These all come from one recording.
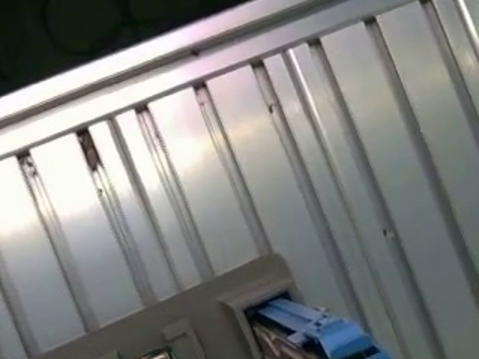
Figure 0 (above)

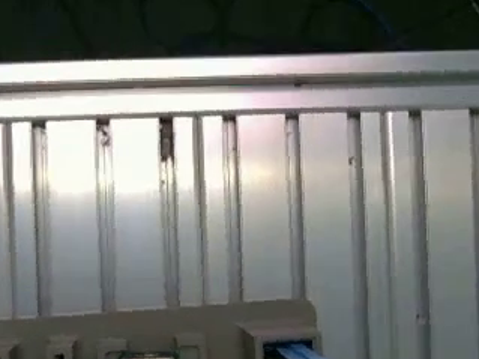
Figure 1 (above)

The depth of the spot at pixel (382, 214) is 0.395m.
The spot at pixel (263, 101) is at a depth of 0.389m.
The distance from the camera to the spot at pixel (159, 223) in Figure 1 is 0.370m.
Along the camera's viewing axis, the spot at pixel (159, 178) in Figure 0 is 0.376m out.
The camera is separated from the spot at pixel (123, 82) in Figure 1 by 0.375m.
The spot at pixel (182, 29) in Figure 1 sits 1.243m from the camera.
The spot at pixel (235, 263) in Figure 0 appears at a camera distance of 0.376m.
